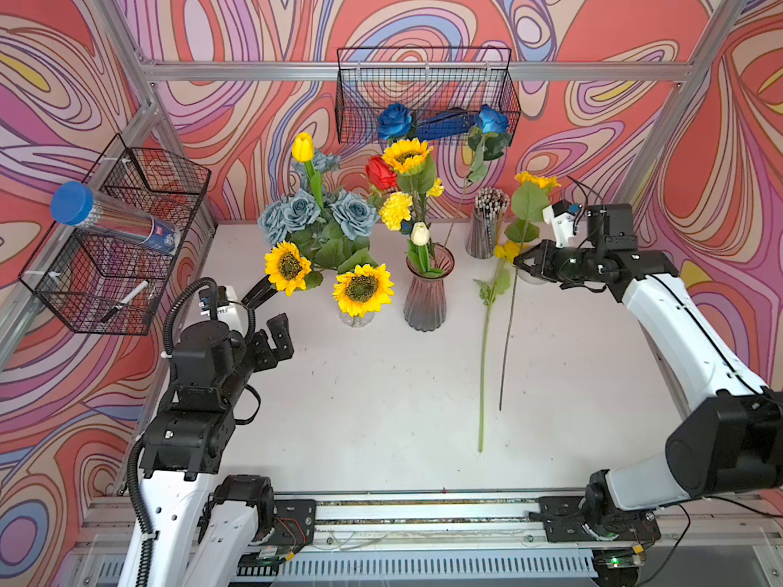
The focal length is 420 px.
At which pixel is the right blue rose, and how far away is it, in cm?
(489, 137), 77.6 cm
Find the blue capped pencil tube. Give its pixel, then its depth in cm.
(74, 202), 64.0 cm
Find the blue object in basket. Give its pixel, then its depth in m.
(453, 122), 0.908 m
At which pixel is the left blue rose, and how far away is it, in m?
(394, 120), 0.755 m
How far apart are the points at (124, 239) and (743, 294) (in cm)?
112.6
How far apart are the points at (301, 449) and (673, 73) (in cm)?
111.4
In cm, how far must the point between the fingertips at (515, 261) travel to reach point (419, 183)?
24.7
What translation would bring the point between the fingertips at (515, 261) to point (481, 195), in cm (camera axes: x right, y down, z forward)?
-2.5, -16.0, 19.8
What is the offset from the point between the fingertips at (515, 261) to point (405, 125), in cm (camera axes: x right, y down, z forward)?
-21.8, -24.4, -6.8
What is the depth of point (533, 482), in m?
0.795
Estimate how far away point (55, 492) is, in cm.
69.1
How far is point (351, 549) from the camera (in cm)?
72.4
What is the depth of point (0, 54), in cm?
59.9
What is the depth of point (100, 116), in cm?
80.6
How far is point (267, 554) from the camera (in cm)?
71.3
